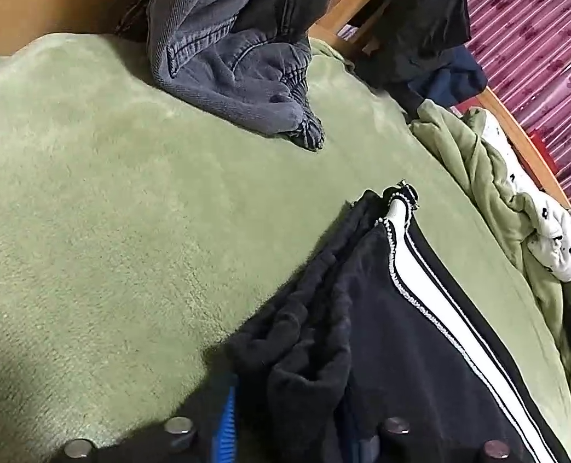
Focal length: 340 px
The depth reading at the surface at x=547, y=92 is 164 cm.
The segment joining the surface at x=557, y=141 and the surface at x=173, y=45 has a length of 254 cm.
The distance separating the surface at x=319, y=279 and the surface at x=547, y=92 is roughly 252 cm.
